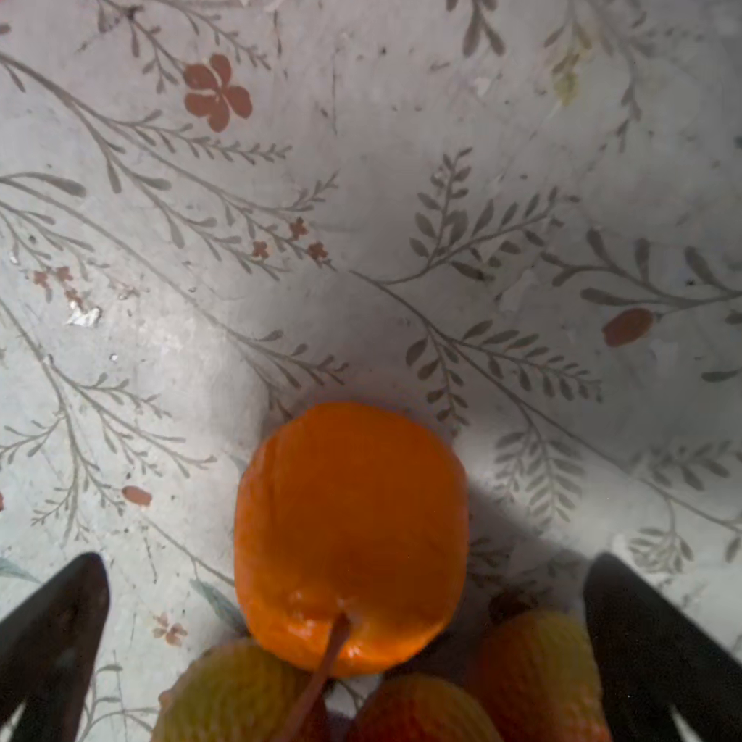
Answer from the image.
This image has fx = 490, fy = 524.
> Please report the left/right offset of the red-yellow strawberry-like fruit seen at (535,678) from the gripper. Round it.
Seen from the wrist camera, the red-yellow strawberry-like fruit seen at (535,678) is offset from the fingertips by 4 centimeters right.
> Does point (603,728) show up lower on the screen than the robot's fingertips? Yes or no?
Yes.
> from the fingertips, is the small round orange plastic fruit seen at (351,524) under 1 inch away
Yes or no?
Yes
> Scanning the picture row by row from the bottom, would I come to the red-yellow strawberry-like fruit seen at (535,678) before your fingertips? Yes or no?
Yes.
